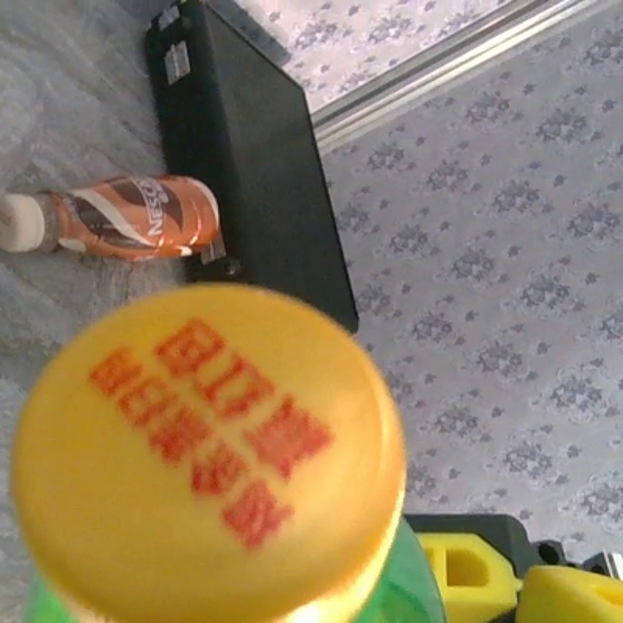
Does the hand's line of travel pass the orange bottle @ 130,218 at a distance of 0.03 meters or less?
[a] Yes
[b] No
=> [b] No
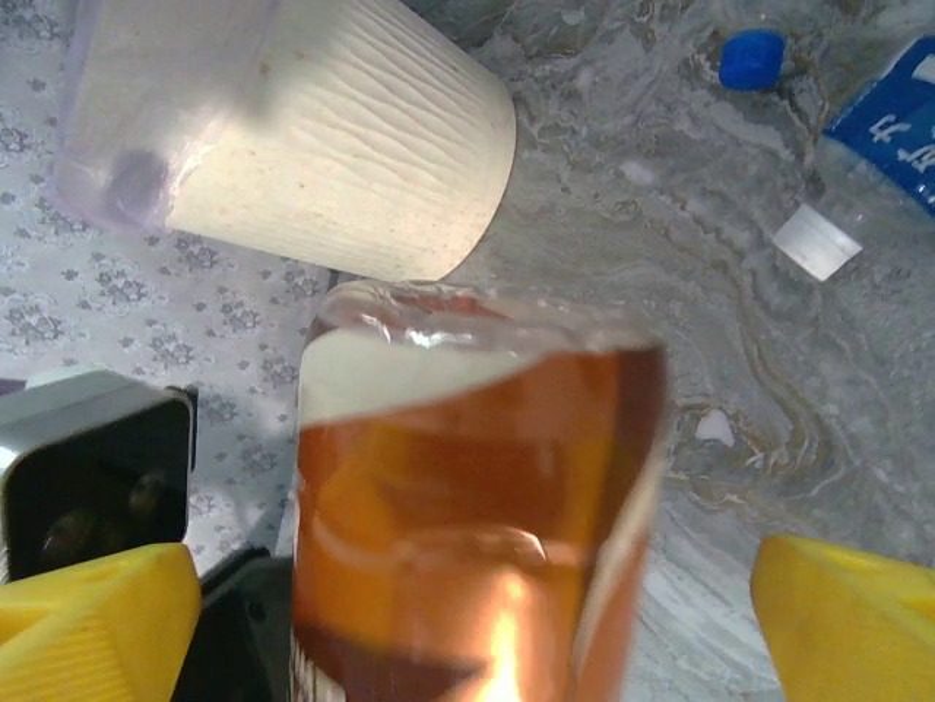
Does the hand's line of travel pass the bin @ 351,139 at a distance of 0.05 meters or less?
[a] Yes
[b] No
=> [b] No
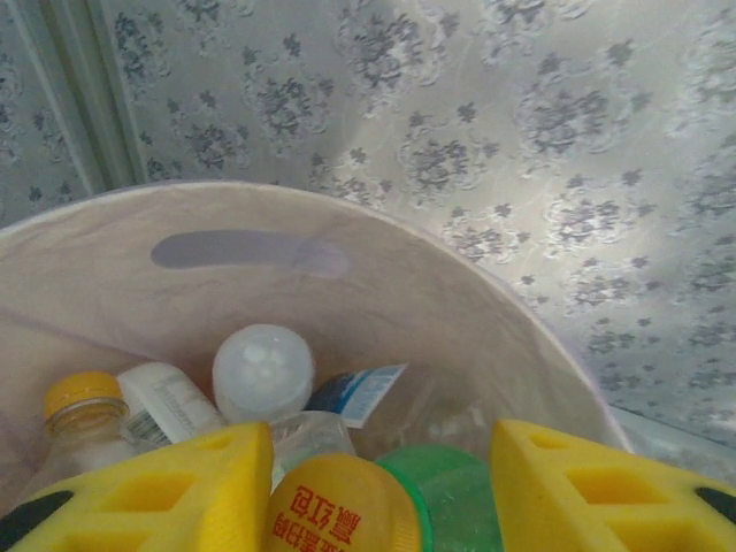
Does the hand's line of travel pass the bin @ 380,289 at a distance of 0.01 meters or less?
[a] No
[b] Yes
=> [a] No
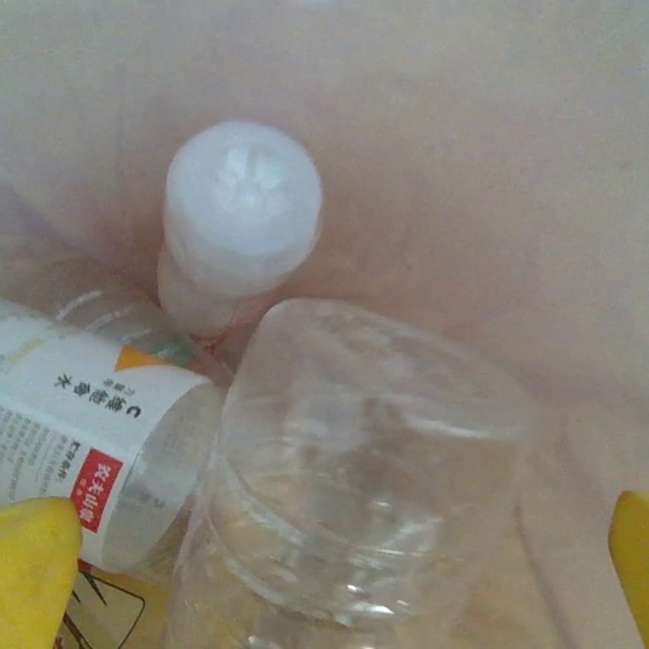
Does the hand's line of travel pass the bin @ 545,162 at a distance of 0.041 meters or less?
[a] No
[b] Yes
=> [a] No
